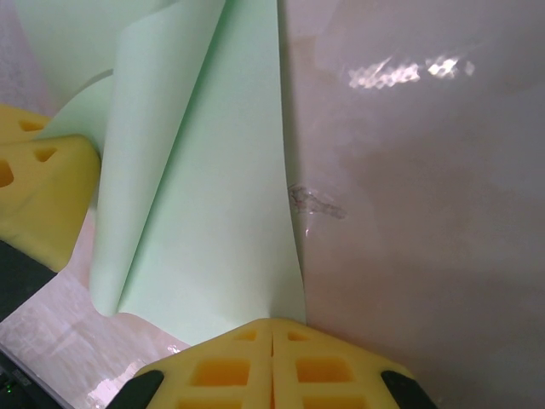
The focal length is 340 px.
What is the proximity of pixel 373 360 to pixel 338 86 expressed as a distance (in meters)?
0.053

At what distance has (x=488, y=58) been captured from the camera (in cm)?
4.7

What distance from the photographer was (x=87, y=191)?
99 mm

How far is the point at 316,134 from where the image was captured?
6.6 cm

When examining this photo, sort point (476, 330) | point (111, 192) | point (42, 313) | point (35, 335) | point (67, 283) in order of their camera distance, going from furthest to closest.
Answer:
1. point (35, 335)
2. point (42, 313)
3. point (67, 283)
4. point (111, 192)
5. point (476, 330)

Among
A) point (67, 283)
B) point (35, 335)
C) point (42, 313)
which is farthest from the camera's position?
point (35, 335)

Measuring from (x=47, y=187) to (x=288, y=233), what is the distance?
63 mm

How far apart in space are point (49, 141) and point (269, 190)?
6.5 centimetres

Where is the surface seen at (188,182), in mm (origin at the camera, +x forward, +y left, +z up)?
(88, 22, 7)

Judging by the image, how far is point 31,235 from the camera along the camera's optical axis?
0.082 m

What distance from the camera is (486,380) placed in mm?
64

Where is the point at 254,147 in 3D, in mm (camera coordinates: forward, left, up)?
(74, 4, 13)

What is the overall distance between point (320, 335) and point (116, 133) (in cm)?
6.6

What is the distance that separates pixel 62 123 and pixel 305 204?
0.240 ft

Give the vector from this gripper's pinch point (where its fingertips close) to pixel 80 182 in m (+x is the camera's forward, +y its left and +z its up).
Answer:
(0.002, 0.056, 0.043)

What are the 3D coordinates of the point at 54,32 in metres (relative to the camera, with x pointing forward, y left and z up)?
(0.104, 0.068, 0.055)

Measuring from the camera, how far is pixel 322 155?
67 millimetres

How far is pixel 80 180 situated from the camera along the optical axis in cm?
9.5

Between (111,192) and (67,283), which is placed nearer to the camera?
(111,192)

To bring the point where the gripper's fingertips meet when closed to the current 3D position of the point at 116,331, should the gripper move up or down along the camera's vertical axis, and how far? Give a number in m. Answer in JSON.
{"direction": "down", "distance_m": 0.026}

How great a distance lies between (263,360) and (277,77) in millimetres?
56

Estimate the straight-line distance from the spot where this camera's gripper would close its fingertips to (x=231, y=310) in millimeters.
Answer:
16

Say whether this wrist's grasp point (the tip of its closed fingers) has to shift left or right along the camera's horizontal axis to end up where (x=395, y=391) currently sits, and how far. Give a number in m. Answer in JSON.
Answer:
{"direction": "right", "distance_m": 0.020}

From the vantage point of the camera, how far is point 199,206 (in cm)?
9.0

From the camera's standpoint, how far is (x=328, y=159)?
6.7 cm

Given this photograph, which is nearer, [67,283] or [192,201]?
[192,201]
